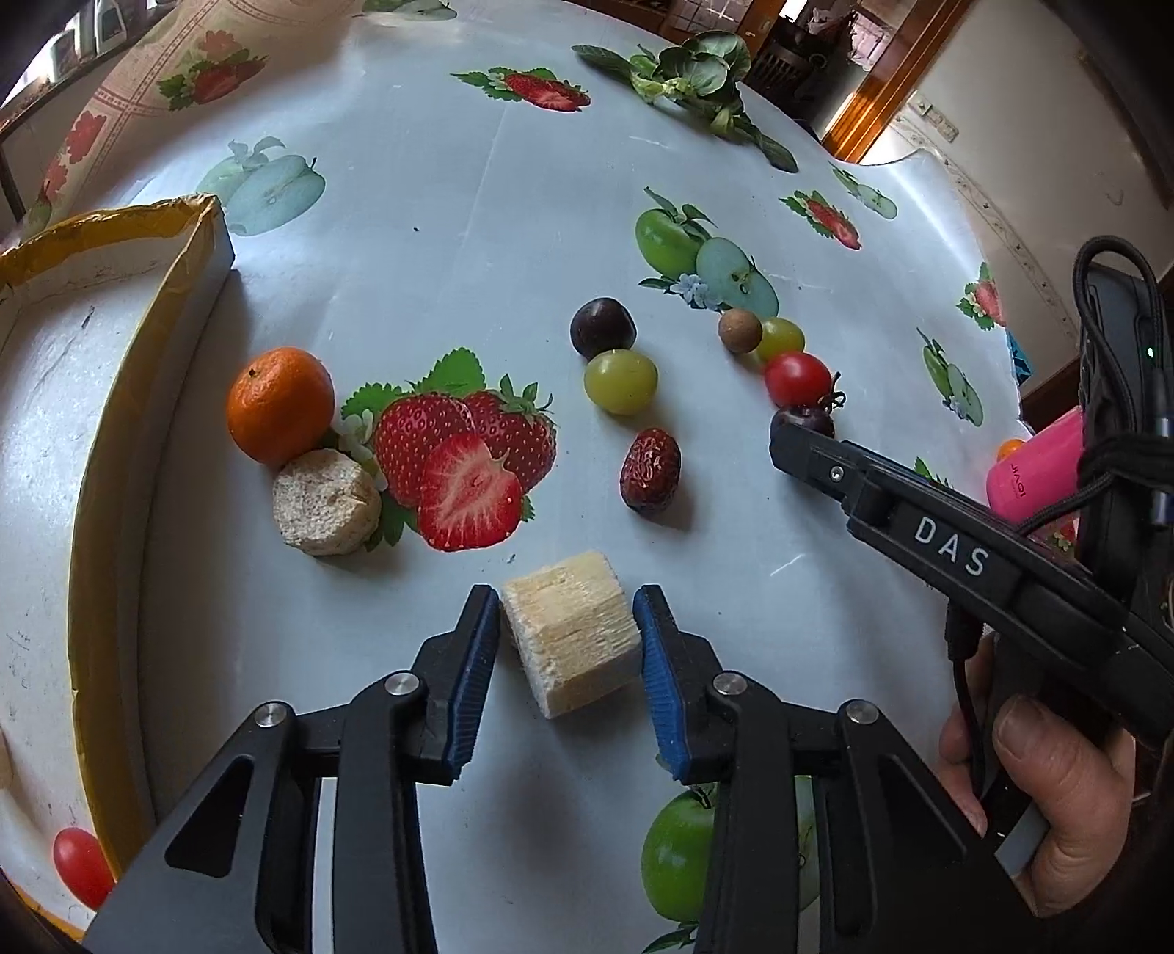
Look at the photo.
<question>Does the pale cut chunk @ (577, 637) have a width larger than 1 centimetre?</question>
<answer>yes</answer>
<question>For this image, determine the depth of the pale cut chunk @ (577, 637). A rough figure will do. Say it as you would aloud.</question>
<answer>ten centimetres</answer>
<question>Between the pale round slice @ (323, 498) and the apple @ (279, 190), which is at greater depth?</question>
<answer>the apple</answer>
